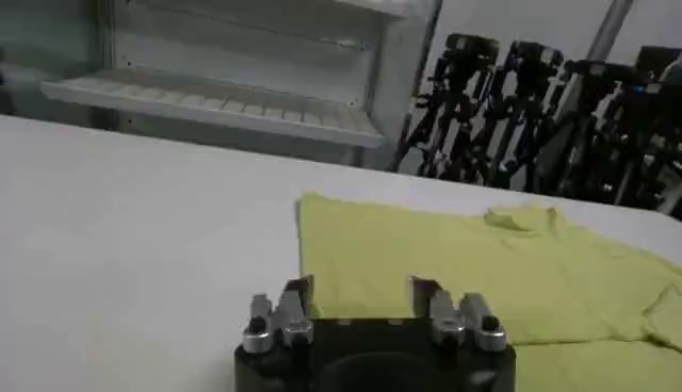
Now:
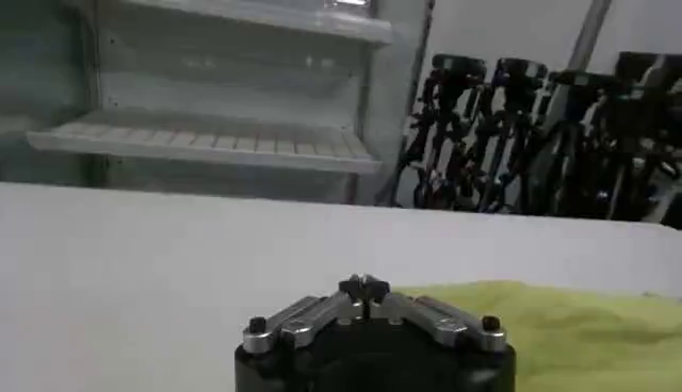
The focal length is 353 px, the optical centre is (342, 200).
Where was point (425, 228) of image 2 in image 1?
[419, 192]
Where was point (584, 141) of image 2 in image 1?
[595, 134]
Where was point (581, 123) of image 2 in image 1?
[593, 114]
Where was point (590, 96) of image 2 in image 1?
[606, 87]
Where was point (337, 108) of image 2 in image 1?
[347, 83]
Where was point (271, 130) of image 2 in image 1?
[279, 100]
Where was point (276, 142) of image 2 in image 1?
[283, 111]
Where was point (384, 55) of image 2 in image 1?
[397, 31]
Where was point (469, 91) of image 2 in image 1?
[480, 72]
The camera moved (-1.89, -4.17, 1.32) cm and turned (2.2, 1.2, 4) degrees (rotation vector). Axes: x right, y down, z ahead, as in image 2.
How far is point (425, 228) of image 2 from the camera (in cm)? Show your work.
In image 1: (419, 192)
Lens distortion: small
Corrected for the turn = (419, 192) rotated by (-2.2, -1.2, -4) degrees = (411, 200)
Disparity in y = 200 − 228 = -28 px
Pixels from centre = 200 − 200 = 0 px
Depth = (focal length × move down − pixels from centre × move ahead) ÷ disparity = (353 × (-4.17) − 0 × 1.32) ÷ (-28) = (-1472.01 − 0) ÷ (-28) = -1472.01 ÷ (-28) = 52.6 cm
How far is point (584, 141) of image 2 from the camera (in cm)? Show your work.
In image 1: (595, 134)
Lens distortion: small
Corrected for the turn = (595, 134) rotated by (-2.2, -1.2, -4) degrees = (578, 132)
Disparity in y = 132 − 141 = -9 px, too small to triangulate
Depth ≈ 140.4 cm
